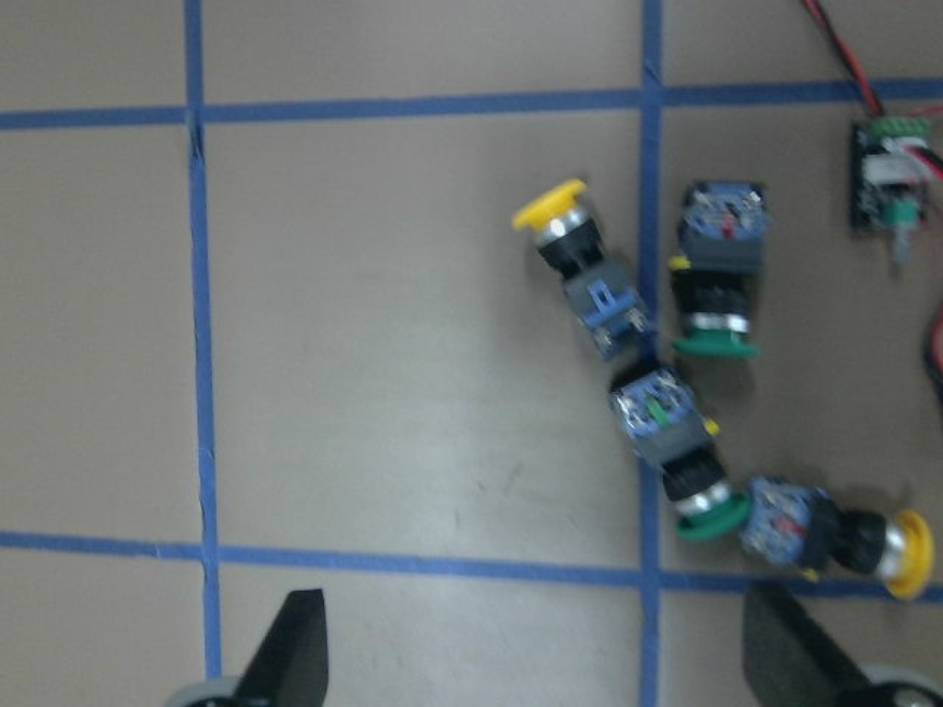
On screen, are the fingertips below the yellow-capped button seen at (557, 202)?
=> yes
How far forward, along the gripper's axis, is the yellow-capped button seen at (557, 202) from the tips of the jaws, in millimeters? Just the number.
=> 161
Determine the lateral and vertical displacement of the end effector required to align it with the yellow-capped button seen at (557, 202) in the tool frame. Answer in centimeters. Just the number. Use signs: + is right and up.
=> 2.3, 10.9
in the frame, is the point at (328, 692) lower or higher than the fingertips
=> lower
